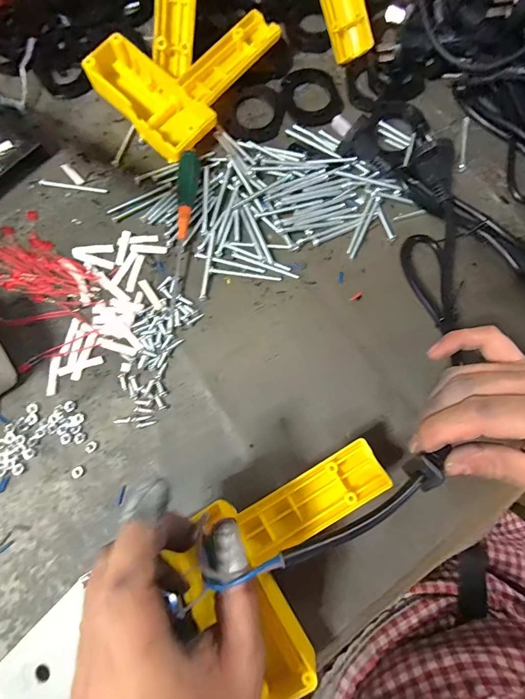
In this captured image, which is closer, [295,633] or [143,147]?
[295,633]

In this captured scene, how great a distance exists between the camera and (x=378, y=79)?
327 millimetres

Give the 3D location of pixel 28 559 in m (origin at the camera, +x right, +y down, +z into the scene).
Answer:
(-0.158, 0.142, 0.244)

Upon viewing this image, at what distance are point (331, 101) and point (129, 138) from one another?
0.182m

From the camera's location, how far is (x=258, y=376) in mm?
270

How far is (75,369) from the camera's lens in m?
0.270

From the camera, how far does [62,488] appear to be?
0.254 m

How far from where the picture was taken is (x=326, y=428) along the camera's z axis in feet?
0.869

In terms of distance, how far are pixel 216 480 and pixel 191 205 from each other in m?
0.213

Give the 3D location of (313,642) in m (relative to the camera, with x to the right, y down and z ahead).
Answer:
(0.033, 0.189, 0.232)

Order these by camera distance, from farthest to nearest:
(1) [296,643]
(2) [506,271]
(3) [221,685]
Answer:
(2) [506,271], (1) [296,643], (3) [221,685]

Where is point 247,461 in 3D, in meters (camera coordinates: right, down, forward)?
(-0.010, 0.080, 0.259)

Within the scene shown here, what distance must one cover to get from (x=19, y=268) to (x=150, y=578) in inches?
10.44

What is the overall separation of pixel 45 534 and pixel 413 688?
0.261 metres

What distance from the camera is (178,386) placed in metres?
0.270

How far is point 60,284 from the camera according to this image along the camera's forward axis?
28.4 centimetres

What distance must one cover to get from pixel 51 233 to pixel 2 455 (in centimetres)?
17.6

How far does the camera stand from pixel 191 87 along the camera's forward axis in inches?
12.12

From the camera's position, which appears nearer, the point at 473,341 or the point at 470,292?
the point at 473,341

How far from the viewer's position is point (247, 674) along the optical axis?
14.8 cm

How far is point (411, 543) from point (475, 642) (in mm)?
75

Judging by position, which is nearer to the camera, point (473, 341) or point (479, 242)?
point (473, 341)

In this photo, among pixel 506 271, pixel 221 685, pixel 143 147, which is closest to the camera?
pixel 221 685
